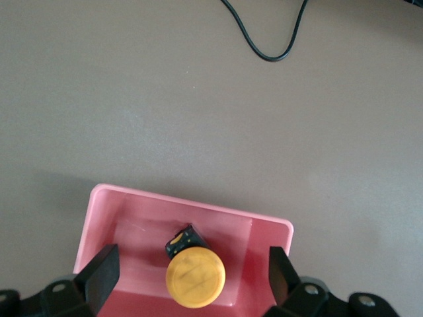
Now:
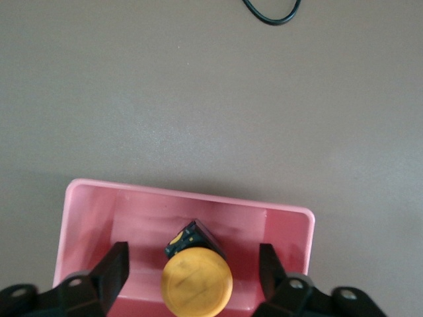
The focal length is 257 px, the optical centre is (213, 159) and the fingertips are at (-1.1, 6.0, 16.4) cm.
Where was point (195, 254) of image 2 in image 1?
[197, 252]
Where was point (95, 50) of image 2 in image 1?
[112, 67]
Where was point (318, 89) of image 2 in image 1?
[302, 119]
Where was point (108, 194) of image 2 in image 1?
[117, 197]
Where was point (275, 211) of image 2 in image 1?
[260, 221]
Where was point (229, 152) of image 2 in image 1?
[223, 167]
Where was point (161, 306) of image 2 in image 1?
[155, 299]
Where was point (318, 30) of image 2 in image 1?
[306, 69]
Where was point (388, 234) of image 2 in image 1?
[351, 245]
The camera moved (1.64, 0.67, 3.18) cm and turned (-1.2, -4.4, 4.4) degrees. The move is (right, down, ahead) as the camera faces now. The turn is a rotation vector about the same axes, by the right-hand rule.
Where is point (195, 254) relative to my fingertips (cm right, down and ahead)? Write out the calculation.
Same point in image 1: (197, 252)
Lens distortion: small
Corrected for the turn = (197, 252) rotated by (1.2, 4.4, -4.4) degrees = (224, 246)
Parallax in x = 224 - 195 = 29 px
Pixels from centre = 224 - 213 = 11 px
Depth = (focal length * move right - pixels from centre * move ahead) / parallax = (257 * 1.64 - 11 * 3.18) / 29 = (421.48 - 34.98) / 29 = 386.5 / 29 = 13.3 cm
Right of the camera = (x - centre x) * depth / focal length = (195 - 213) * 13.3 / 257 = -0.9 cm
Down from the camera = (y - centre y) * depth / focal length = (254 - 159) * 13.3 / 257 = 4.9 cm
From the fingertips = (right, down, depth) - fingertips = (-0.9, 4.9, 13.3) - (-1.1, 6.0, 16.4) = (0.2, -1.1, -3.1) cm
Between the fingers? maybe
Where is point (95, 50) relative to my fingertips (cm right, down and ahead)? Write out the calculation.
Same point in image 1: (112, 67)
Lens distortion: small
Corrected for the turn = (112, 67) rotated by (1.2, 4.4, -4.4) degrees = (127, 71)
Parallax in x = 127 - 95 = 32 px
Pixels from centre = 127 - 213 = -86 px
Depth = (focal length * move right - pixels from centre * move ahead) / parallax = (257 * 1.64 - (-86) * 3.18) / 32 = (421.48 - (-273.48)) / 32 = 694.96 / 32 = 21.7 cm
Right of the camera ~ -10.1 cm
Down from the camera ~ -9.3 cm
From the fingertips = (right, down, depth) - fingertips = (-10.1, -9.3, 21.7) - (-1.1, 6.0, 16.4) = (-9.0, -15.3, 5.3) cm
Between the fingers? no
